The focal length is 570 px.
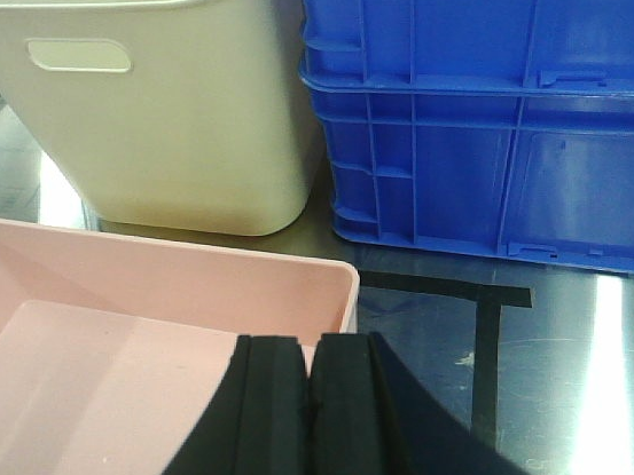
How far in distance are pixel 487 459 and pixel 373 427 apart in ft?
0.059

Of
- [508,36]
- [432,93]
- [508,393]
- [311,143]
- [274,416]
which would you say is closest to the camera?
[274,416]

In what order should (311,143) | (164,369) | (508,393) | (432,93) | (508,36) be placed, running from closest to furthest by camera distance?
1. (508,36)
2. (432,93)
3. (508,393)
4. (164,369)
5. (311,143)

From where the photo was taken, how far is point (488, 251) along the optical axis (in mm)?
453

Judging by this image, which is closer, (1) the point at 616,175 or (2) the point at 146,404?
(1) the point at 616,175

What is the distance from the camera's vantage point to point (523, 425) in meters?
0.368

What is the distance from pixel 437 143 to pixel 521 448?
202 millimetres

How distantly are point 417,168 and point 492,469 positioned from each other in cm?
35.0

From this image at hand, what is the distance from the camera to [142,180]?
47.3cm

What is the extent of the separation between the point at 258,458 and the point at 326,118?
1.095ft

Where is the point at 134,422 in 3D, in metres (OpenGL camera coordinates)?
(-0.127, -0.130, -0.403)

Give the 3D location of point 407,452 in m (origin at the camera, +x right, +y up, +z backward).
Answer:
(0.012, -0.028, -0.076)

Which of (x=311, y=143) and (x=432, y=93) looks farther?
(x=311, y=143)

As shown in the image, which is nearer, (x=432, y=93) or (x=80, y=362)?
(x=432, y=93)

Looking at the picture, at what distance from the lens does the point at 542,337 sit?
408 millimetres

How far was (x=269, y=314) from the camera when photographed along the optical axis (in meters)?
0.407

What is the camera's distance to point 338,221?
0.484 metres

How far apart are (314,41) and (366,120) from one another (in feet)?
0.208

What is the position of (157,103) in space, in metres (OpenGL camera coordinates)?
(-0.110, 0.093, -0.393)

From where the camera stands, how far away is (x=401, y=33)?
0.333 m

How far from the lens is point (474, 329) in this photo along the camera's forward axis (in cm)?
42.1

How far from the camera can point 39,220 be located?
577 millimetres

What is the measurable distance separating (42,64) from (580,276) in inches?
16.57
